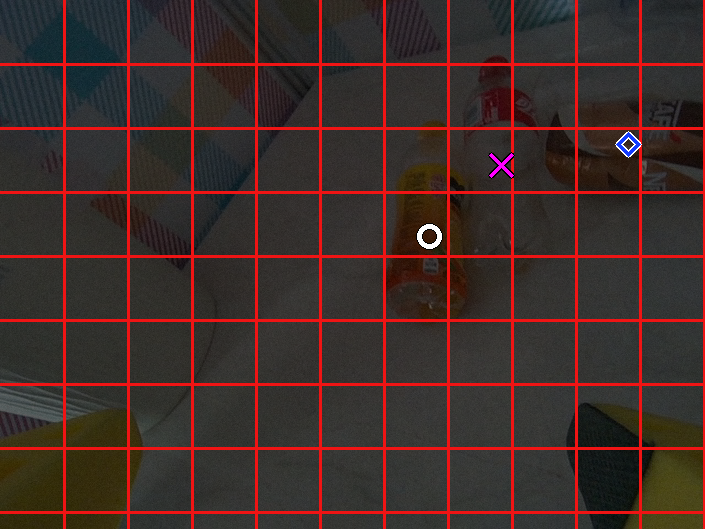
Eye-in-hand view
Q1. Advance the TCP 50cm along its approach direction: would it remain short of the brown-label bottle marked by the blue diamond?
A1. No.

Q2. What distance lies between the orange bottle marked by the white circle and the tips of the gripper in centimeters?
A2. 25.3cm.

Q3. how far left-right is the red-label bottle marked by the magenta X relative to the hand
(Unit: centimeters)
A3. 11.7cm right.

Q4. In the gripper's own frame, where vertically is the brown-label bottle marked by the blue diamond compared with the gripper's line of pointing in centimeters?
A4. 2.1cm up.

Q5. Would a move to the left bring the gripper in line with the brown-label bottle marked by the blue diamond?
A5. No.

